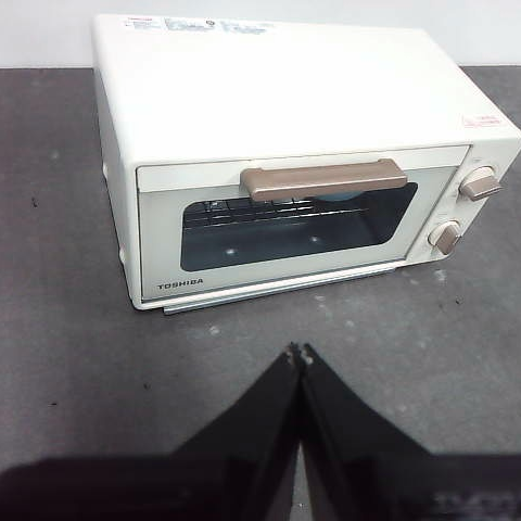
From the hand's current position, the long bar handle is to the right.
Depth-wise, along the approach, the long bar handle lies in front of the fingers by 27 cm.
